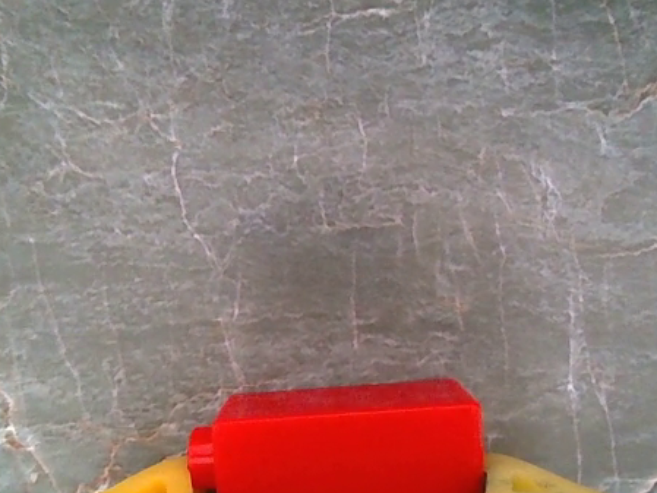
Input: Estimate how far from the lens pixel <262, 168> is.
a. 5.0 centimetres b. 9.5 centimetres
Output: b.
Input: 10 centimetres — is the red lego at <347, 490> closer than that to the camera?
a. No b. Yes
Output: b.
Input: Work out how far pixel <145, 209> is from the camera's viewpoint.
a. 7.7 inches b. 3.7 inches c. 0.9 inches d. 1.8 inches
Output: b.
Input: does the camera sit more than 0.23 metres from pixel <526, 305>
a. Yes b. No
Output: b.
